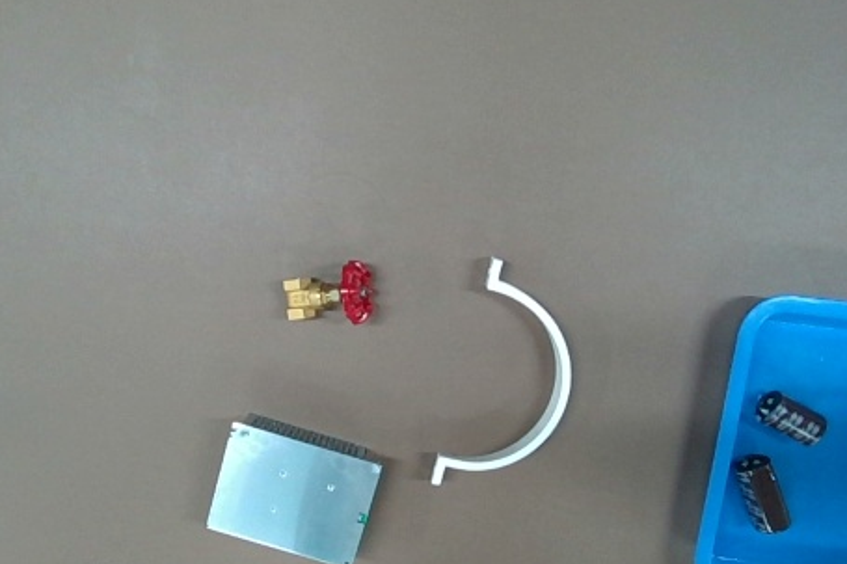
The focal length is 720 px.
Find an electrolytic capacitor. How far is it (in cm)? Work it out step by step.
Pixel: (779, 414)
Opposite edges: (758, 400), (821, 434)
Apparent size = sqrt((821 - 758)**2 + (434 - 400)**2) = 72 px
Actual size ~ 5.6 cm
Depth = focal length * actual size / apparent size = 720 * 5.6 / 72 = 56.0 cm
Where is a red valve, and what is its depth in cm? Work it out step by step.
Pixel: (358, 289)
Opposite edges: (357, 261), (357, 322)
Apparent size = 322 - 261 = 61 px
Actual size ~ 4.9 cm
Depth = focal length * actual size / apparent size = 720 * 4.9 / 61 = 57.8 cm
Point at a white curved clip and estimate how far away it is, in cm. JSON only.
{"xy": [497, 460], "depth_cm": 61.0}
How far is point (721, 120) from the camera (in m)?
0.586
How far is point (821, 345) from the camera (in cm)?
60.6
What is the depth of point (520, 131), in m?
0.594
